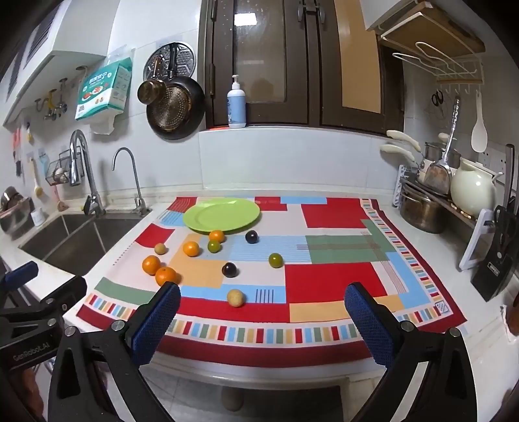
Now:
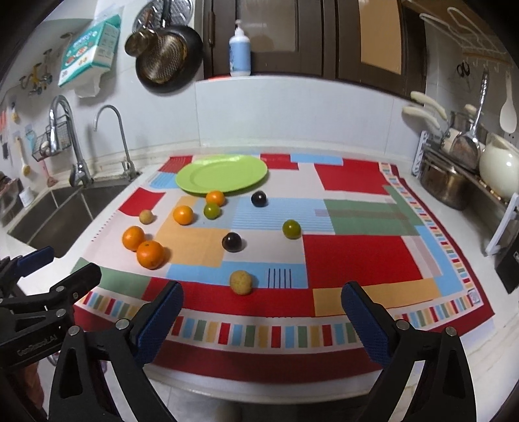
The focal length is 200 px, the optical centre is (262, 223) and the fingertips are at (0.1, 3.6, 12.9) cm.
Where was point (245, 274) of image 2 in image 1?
[238, 291]
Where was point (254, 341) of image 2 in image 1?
[244, 338]
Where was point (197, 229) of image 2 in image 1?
[202, 260]
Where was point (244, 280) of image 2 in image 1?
[238, 296]
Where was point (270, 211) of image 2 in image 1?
[260, 246]
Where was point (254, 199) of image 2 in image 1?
[248, 237]
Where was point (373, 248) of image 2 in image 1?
[343, 273]
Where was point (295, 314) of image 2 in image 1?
[274, 320]
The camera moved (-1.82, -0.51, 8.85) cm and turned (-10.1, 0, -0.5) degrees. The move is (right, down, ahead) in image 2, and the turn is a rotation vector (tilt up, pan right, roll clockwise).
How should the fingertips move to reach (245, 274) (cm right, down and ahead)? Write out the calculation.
In image 1: (238, 291)
Lens distortion: too large to triangulate
Depth ~ 21.6 cm
Right of the camera ~ -1.9 cm
Down from the camera ~ 5.7 cm
Offset = (right, down, depth) - fingertips = (-1.9, 5.7, 21.6) - (0.1, 3.6, 12.9) = (-2.0, 2.1, 8.7) cm
Between the fingers? no
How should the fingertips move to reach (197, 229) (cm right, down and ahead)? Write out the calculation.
In image 1: (202, 260)
Lens distortion: small
With the camera's turn undone = (202, 260) rotated by (10.1, 0, 0.5) degrees = (203, 224)
Disparity in x = 203 - 197 = 6 px, too small to triangulate
Depth ~ 30.9 cm
Right of the camera ~ -10.4 cm
Down from the camera ~ 1.1 cm
Offset = (right, down, depth) - fingertips = (-10.4, 1.1, 30.9) - (0.1, 3.6, 12.9) = (-10.5, -2.5, 18.0) cm
Between the fingers? no
